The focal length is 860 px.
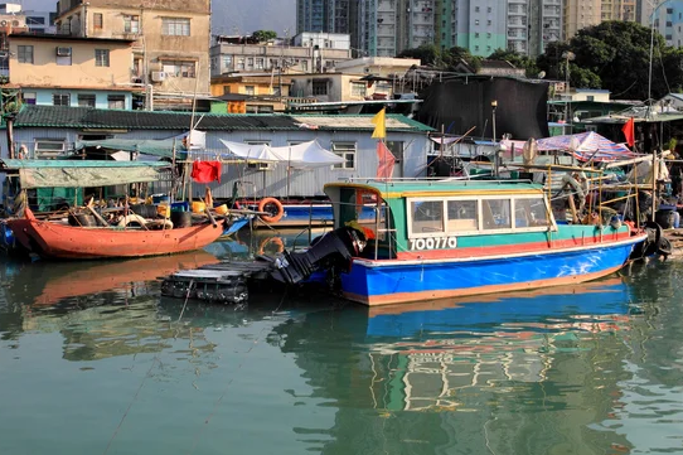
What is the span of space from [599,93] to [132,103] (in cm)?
3129

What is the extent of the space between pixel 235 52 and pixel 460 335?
56.9 m

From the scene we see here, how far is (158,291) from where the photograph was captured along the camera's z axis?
17.2 m

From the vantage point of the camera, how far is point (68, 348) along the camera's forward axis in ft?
42.4

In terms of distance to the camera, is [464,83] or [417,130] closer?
[417,130]

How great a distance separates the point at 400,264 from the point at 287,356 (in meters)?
3.35

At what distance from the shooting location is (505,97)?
121ft

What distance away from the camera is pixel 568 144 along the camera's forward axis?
88.5 feet

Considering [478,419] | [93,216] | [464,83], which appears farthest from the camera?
[464,83]

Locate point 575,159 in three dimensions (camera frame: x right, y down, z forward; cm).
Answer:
(712, -207, 2616)

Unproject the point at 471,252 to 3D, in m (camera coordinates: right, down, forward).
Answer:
(2.46, 0.47, 16.16)

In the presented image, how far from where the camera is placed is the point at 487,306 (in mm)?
15947

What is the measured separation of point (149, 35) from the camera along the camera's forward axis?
48.2m

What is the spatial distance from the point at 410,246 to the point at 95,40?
2533cm

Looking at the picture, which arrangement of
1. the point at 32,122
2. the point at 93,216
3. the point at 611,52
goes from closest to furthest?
1. the point at 93,216
2. the point at 32,122
3. the point at 611,52

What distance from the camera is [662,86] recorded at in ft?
196

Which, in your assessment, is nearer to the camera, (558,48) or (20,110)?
(20,110)

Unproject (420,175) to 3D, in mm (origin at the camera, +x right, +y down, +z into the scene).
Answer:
(2867, -1881, 31257)

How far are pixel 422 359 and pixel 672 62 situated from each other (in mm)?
53303

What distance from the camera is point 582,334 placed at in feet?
46.5

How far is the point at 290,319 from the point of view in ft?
48.7

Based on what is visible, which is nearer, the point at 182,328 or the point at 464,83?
the point at 182,328

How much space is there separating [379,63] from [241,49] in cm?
1237
